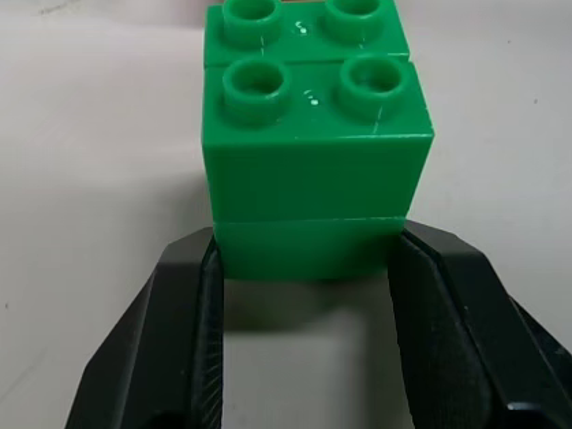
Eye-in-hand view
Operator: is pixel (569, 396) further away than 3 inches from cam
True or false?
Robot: False
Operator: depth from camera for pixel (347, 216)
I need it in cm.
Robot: 8.9 centimeters
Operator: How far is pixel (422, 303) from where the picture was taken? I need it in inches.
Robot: 3.2 inches
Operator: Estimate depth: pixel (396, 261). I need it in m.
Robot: 0.096 meters
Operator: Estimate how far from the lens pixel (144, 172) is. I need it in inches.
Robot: 4.6 inches
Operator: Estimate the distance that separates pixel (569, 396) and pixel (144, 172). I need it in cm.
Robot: 8.8 centimeters
